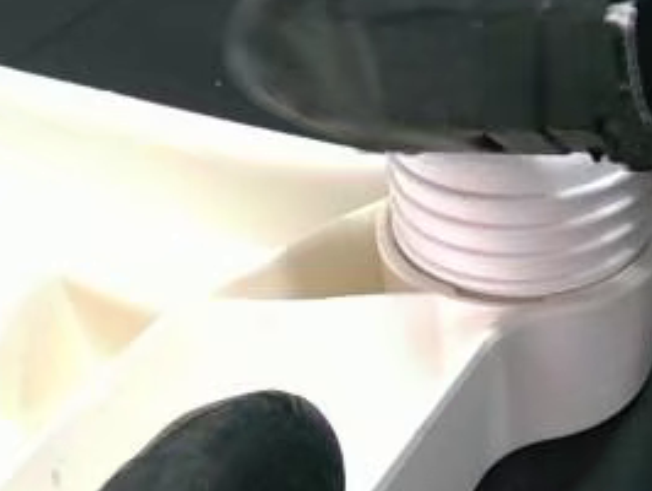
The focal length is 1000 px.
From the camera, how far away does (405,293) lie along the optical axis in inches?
6.84

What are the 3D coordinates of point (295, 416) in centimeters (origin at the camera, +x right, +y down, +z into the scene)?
(-0.3, 1.6, 9.3)

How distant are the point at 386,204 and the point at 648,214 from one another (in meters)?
0.048

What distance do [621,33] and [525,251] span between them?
0.190 ft

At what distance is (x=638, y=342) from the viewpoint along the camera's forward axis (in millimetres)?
183

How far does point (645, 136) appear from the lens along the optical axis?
0.116 metres

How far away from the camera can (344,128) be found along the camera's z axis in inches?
5.55

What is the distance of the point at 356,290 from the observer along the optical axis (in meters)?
0.195

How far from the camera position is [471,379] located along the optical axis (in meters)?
0.162

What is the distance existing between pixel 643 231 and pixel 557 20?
0.225 feet

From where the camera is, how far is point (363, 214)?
7.78 inches

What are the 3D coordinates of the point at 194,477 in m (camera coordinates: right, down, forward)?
(-0.010, 0.018, 0.076)

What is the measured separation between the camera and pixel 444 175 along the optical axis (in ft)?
0.518

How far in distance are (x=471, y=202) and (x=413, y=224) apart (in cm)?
1.5

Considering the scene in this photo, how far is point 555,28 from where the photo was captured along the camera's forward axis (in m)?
0.112

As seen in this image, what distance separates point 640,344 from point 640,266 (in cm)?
2.0

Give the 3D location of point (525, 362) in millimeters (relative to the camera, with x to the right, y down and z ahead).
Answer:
(35, 21, 174)
